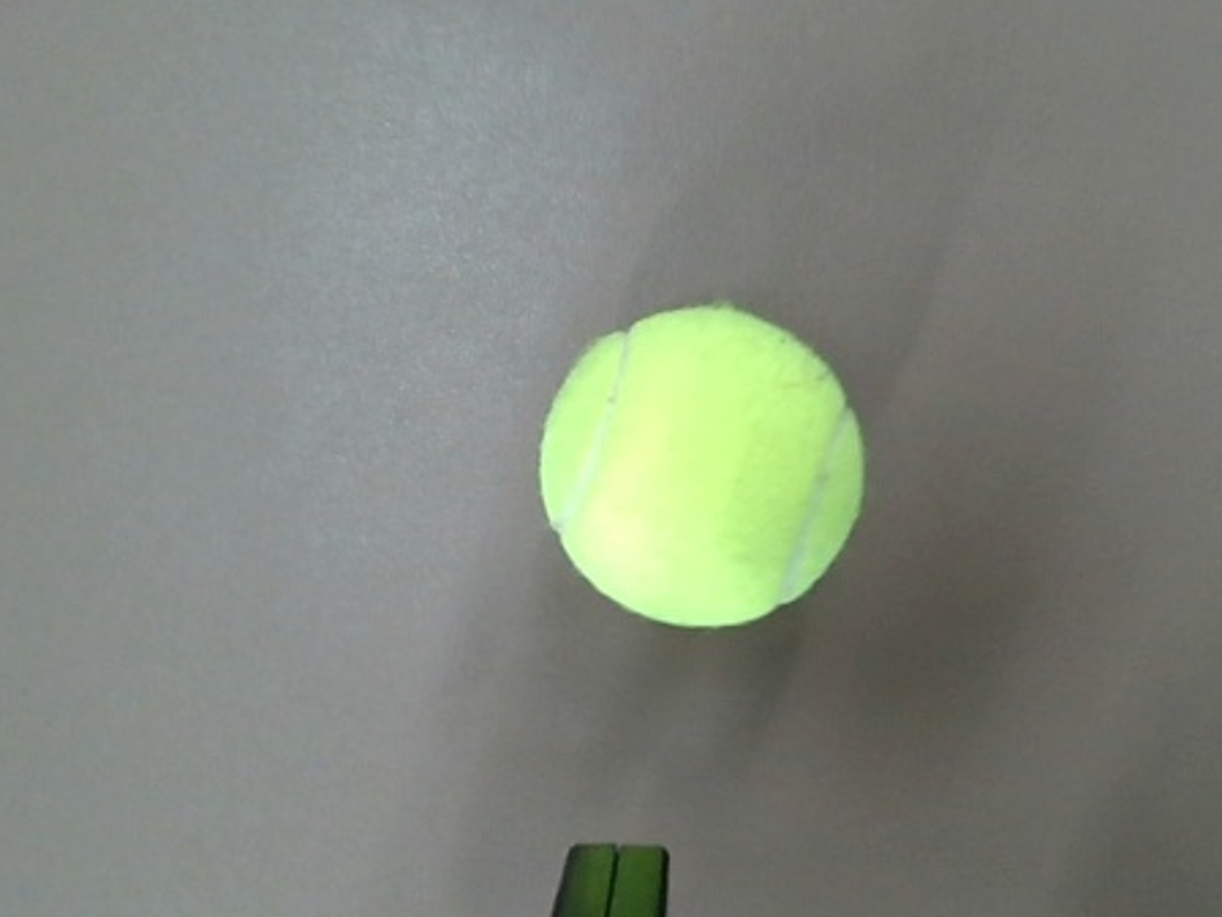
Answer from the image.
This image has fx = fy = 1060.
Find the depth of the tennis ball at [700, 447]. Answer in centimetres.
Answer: 20.0 cm
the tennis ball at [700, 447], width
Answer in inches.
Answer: 2.5 in
